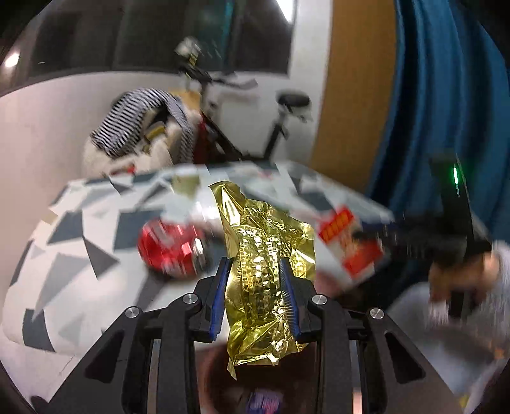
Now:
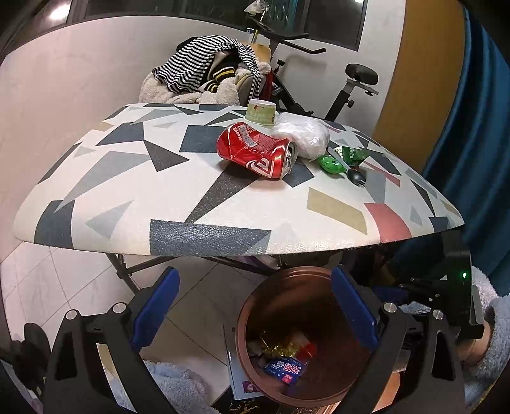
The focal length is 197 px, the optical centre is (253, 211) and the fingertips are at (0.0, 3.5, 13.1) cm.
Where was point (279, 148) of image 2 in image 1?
[185, 246]
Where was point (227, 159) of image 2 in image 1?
[147, 262]
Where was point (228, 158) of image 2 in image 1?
[147, 261]
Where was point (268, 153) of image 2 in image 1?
[177, 253]
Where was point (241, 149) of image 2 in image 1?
[156, 250]
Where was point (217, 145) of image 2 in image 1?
[138, 245]
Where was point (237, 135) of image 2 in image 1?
[151, 235]
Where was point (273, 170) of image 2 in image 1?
[185, 269]
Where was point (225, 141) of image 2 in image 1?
[142, 242]
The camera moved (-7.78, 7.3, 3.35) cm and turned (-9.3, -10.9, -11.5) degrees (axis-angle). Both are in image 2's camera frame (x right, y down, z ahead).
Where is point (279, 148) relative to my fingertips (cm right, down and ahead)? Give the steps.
Match in image 1: (185, 246)
Lens distortion: too large to triangulate
Estimated depth ≈ 23.2 cm
Right of the camera ≈ 3.2 cm
Down from the camera ≈ -7.8 cm
From the fingertips = (right, down, depth) − fingertips = (3.2, -7.8, 23.2) − (0.0, 3.5, 13.1) = (3.2, -11.3, 10.1) cm
Between the fingers? no
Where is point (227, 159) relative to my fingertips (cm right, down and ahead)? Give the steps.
Match in image 1: (147, 262)
Lens distortion: too large to triangulate
Estimated depth ≈ 24.5 cm
Right of the camera ≈ -3.3 cm
Down from the camera ≈ -6.8 cm
From the fingertips = (right, down, depth) − fingertips = (-3.3, -6.8, 24.5) − (0.0, 3.5, 13.1) = (-3.3, -10.3, 11.4) cm
Between the fingers? no
